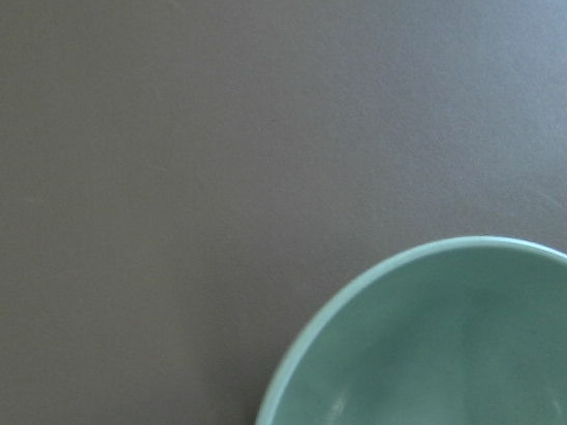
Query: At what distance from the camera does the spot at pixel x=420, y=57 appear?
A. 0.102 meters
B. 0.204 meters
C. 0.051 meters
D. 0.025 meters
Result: B
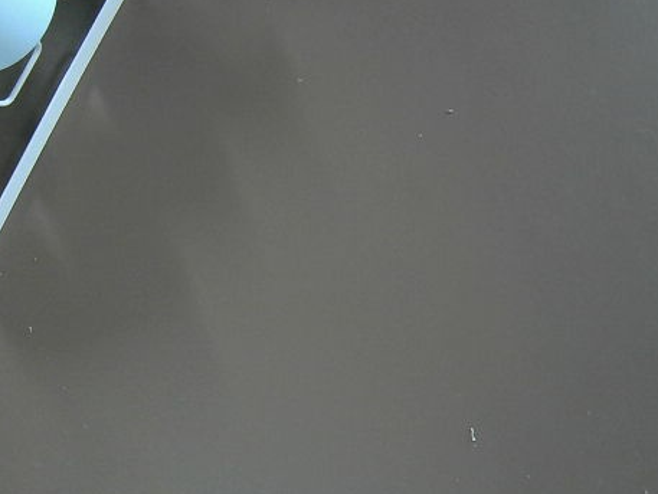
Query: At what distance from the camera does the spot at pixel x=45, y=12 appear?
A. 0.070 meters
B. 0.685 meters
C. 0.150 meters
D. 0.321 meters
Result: D
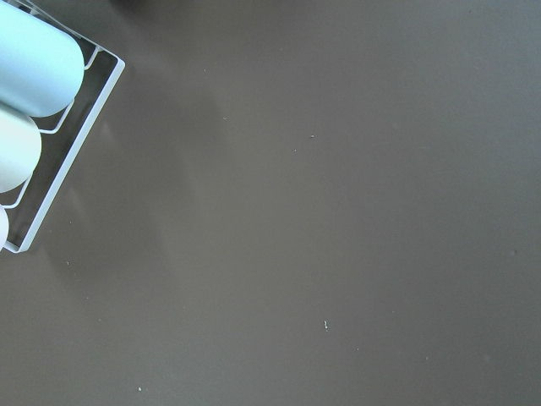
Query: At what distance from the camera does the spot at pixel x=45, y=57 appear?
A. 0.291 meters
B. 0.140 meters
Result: A
